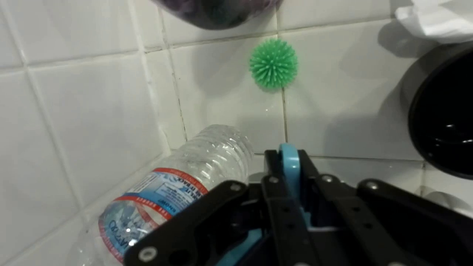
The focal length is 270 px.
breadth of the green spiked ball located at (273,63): 4 centimeters
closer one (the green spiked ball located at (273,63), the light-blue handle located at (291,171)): the light-blue handle
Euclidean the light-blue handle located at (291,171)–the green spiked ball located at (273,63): 9 centimeters
